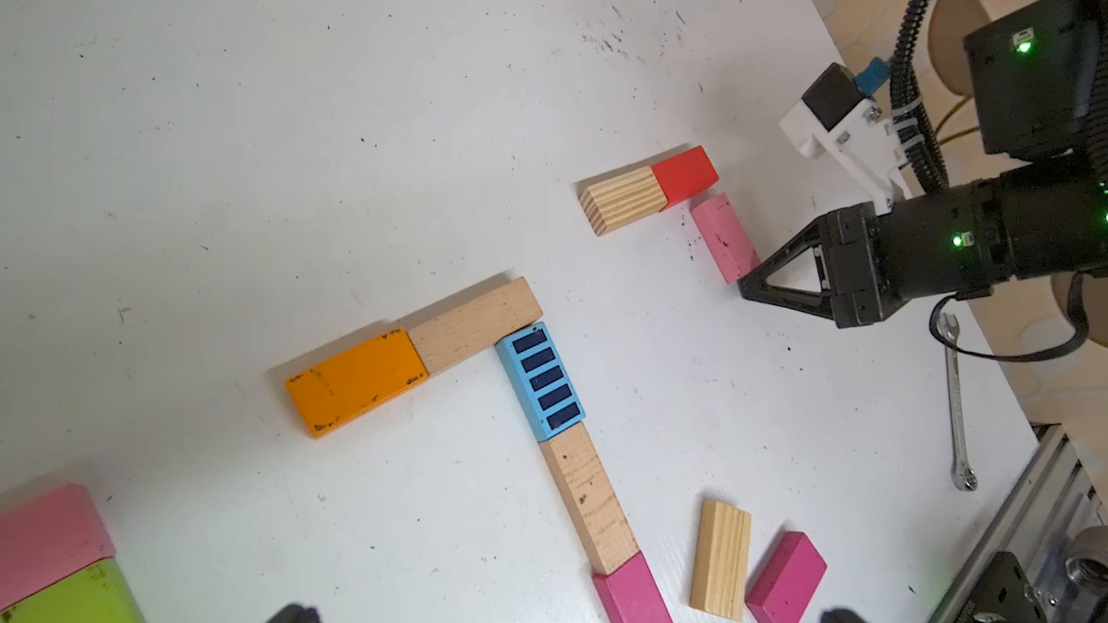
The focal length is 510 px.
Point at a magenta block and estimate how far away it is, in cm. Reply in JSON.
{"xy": [794, 572], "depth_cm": 32.4}
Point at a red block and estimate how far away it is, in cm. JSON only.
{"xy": [687, 173], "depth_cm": 37.9}
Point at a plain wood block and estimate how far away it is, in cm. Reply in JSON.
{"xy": [722, 553], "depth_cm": 31.1}
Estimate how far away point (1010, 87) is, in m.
0.240
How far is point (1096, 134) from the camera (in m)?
0.225
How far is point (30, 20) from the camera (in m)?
0.231
